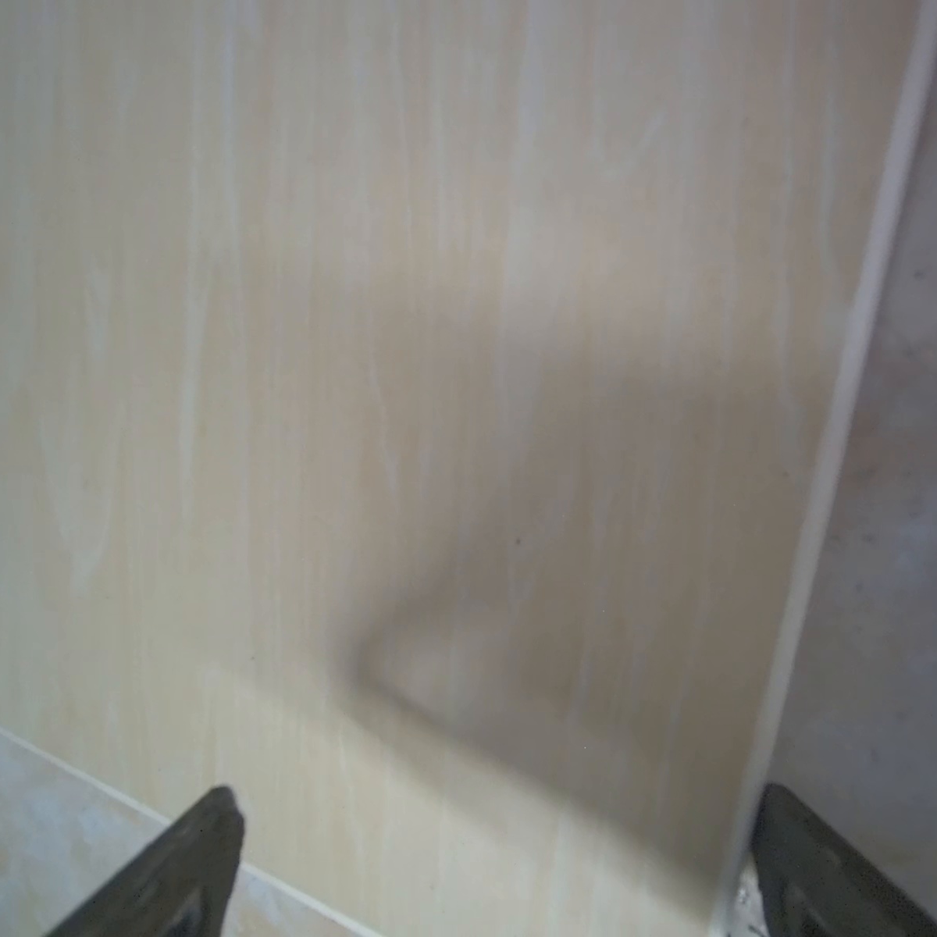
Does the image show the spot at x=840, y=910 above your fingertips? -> No.
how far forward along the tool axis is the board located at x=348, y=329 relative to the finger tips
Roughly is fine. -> 2 inches.
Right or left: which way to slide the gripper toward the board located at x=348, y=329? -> Left.
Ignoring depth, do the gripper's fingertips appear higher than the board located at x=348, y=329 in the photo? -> No.
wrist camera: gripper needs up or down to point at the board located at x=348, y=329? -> Up.
